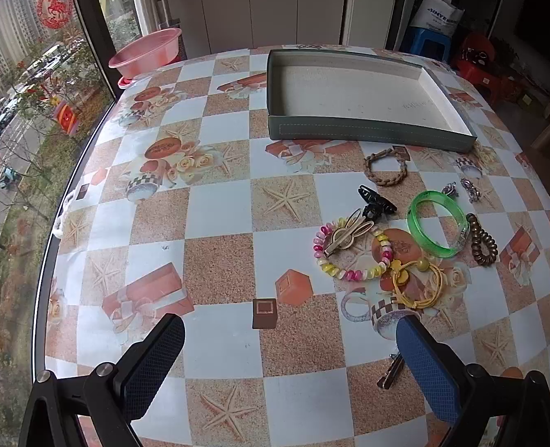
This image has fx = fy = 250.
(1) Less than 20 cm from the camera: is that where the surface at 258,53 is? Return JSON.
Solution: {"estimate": false}
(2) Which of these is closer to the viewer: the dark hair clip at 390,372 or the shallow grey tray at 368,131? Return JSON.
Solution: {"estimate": "dark hair clip"}
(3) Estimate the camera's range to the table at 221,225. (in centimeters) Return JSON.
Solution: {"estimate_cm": 23.9}
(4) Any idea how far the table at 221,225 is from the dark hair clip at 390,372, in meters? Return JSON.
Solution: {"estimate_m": 0.198}
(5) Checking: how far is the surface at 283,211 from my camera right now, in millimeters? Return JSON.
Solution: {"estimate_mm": 243}
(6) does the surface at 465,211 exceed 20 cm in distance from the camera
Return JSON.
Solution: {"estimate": true}
